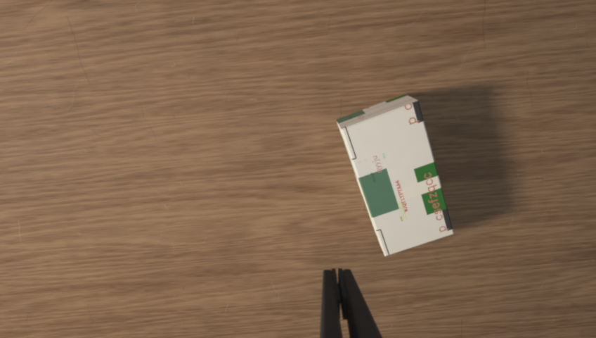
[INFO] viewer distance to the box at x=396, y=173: 22 centimeters
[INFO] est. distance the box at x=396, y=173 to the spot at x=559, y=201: 13 centimeters
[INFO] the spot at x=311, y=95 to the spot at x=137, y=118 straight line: 11 centimeters
